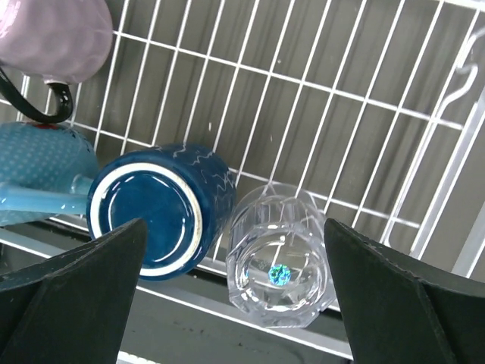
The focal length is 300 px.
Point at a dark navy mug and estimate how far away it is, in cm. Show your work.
Location: (176, 186)
Edge pixels: (112, 161), (212, 243)
Size in pixels = √((212 - 112)² + (243 - 161)²) = 129 px
True size ≈ 7.7 cm
Distance = focal length · true size / size in pixels = 300 · 7.7 / 129 = 17.9 cm
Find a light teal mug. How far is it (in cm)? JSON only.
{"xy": [49, 168], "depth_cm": 21.7}
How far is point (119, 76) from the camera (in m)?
0.297
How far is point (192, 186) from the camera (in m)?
0.173
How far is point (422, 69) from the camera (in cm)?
26.5
